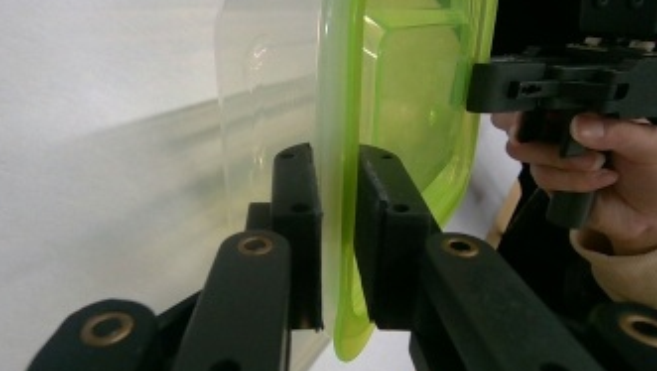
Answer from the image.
> Let me check the distance from the container at column 399, row 64 to pixel column 48, row 153.
13.5 cm
> Quick one: depth of pixel column 131, row 153?
13.7 cm
> Is the container at column 399, row 64 nearer the camera than pixel column 30, row 64 is? Reply YES or NO.
NO
